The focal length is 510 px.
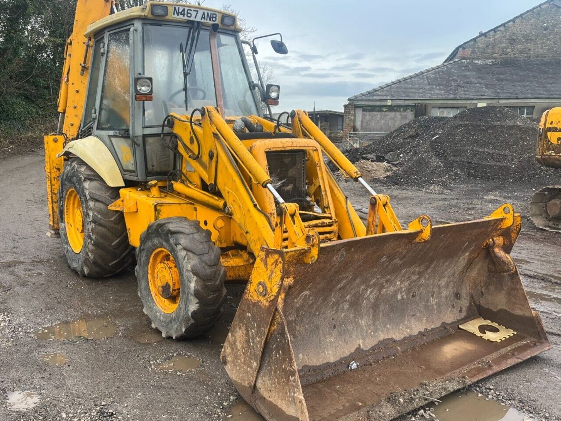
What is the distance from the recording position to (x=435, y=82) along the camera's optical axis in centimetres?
2695

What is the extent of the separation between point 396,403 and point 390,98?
81.0 ft

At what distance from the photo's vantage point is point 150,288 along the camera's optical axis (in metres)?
4.40

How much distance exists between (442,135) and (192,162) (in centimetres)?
1464

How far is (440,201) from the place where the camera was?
40.8 ft

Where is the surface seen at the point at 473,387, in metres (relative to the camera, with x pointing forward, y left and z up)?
(3.62, -1.36, -1.25)

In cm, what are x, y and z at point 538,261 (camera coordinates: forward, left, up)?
(735, -367, -72)

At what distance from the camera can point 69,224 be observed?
608 cm

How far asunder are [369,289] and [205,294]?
1245mm

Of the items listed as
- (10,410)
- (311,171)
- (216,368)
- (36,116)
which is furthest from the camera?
(36,116)

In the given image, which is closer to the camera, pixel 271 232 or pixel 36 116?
pixel 271 232

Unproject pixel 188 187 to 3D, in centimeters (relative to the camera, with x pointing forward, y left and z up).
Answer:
(462, 83, 21)

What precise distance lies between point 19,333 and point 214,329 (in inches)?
66.2

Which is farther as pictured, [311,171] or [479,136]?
[479,136]

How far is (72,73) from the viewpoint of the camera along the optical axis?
6.42 m

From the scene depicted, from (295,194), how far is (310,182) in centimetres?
19

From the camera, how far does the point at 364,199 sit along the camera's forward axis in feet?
42.4

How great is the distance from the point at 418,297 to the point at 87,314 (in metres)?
3.05

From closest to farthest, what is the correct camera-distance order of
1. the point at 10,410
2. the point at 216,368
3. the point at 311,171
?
the point at 10,410 → the point at 216,368 → the point at 311,171

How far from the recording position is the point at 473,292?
4.59m

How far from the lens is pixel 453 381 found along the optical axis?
3528mm

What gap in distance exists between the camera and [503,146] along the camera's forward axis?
1625 centimetres

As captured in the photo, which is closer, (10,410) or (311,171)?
(10,410)
